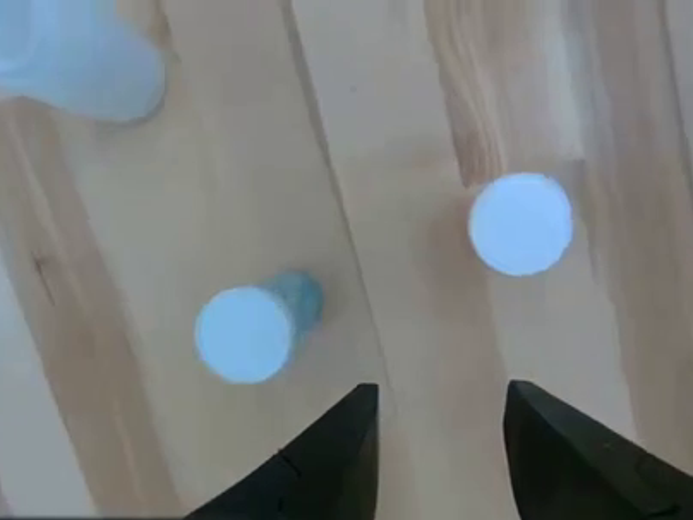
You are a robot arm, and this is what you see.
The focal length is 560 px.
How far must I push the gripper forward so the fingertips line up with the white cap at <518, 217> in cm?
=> 4.7 cm
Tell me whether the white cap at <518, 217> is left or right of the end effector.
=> right
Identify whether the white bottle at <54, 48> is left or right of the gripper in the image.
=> left
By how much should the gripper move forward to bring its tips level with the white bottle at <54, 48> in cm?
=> 6.7 cm
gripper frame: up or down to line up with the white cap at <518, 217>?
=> up
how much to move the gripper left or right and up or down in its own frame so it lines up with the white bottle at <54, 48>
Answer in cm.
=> left 10.0 cm / up 7.0 cm
